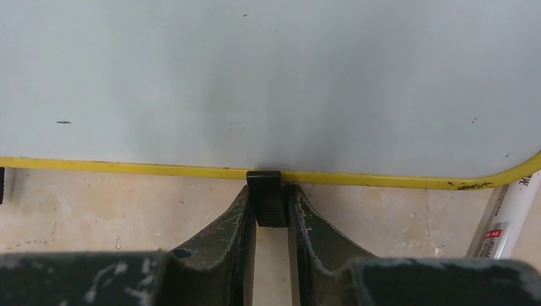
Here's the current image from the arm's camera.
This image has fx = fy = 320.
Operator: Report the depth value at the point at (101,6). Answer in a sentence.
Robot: The camera is separated from the point at (101,6) by 0.088 metres.
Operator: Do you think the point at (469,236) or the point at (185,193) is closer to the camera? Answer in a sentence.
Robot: For the point at (469,236) versus the point at (185,193), closer to the camera is the point at (469,236).
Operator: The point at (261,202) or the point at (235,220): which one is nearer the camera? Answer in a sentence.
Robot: In this photo, of the point at (261,202) and the point at (235,220), the one closer to the camera is the point at (235,220).
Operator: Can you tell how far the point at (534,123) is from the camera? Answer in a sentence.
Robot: The camera sees the point at (534,123) at a depth of 0.092 metres.
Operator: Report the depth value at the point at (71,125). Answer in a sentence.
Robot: The point at (71,125) is at a depth of 0.124 metres.
